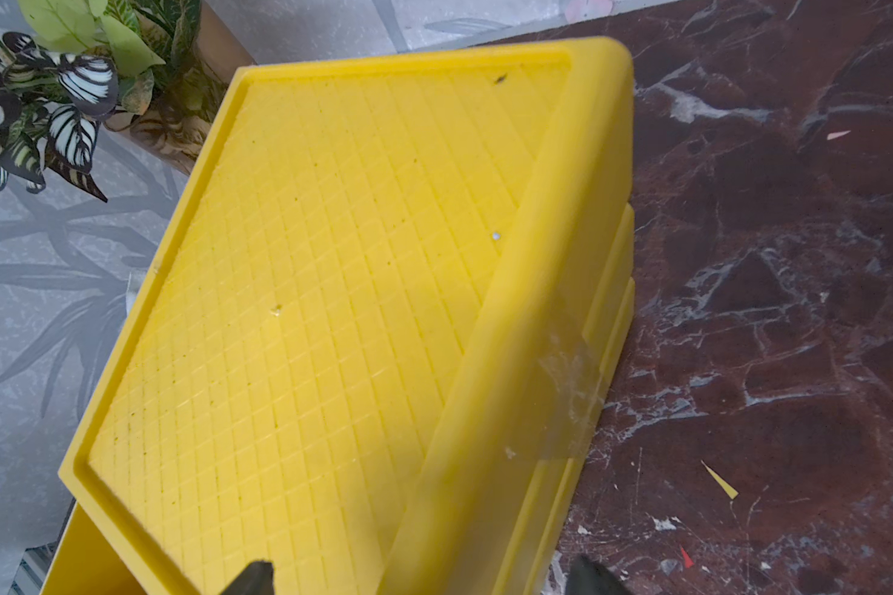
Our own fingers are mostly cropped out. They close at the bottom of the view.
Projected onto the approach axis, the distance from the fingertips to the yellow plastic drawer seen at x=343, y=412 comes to 4.3cm.
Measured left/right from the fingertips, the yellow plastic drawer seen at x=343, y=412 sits 2.5cm to the left.
